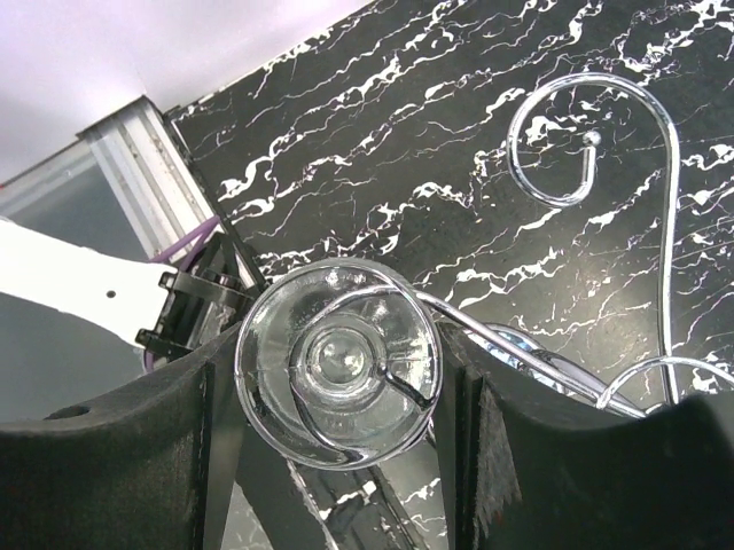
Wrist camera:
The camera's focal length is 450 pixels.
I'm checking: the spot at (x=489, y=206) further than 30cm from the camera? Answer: yes
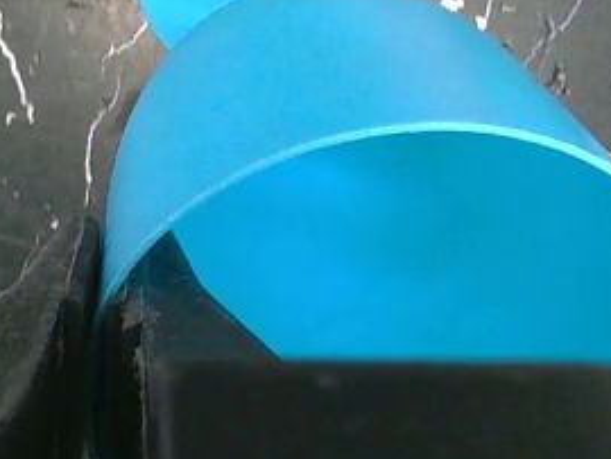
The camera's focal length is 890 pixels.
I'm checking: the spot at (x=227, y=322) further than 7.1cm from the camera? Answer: yes
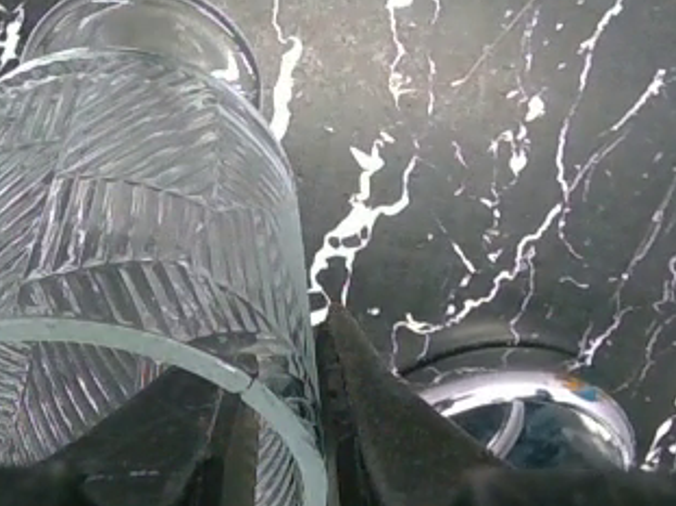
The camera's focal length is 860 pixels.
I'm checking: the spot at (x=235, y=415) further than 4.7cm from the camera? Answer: yes
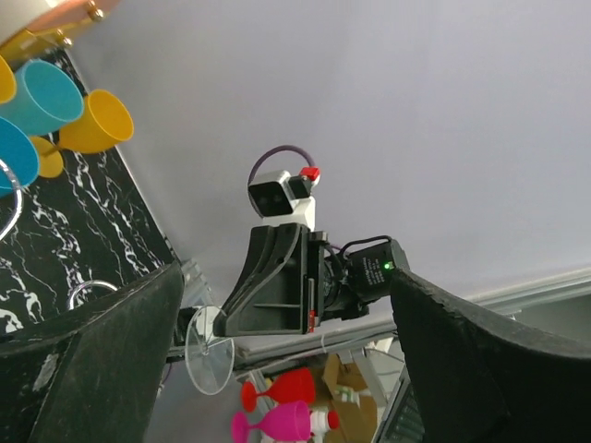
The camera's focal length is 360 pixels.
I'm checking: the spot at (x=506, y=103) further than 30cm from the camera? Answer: yes
